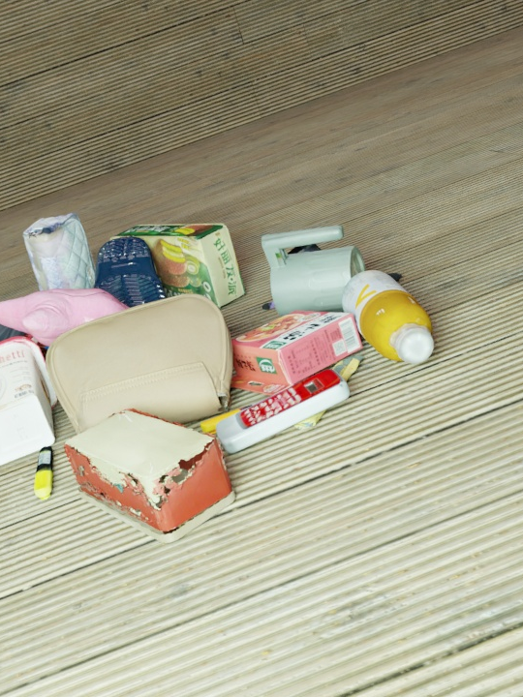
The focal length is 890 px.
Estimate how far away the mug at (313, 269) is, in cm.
111.3
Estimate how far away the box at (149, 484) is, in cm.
81.9
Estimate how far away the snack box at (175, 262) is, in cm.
136.8
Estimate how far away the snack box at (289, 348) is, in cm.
99.0
